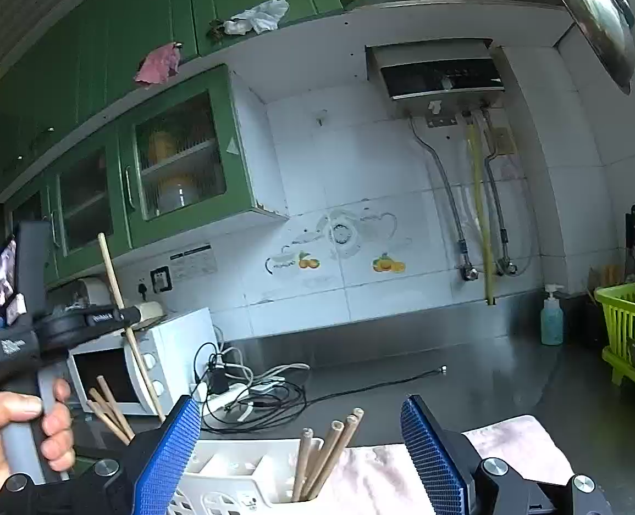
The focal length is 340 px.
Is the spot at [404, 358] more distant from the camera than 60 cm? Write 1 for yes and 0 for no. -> 1
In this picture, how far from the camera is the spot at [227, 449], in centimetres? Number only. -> 31.4
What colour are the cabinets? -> Green
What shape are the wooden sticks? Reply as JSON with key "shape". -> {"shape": "long, thin rods"}
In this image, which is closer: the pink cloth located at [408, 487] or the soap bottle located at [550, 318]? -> pink cloth
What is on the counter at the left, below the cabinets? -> A white microwave
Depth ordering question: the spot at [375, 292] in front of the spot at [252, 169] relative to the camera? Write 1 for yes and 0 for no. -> 0
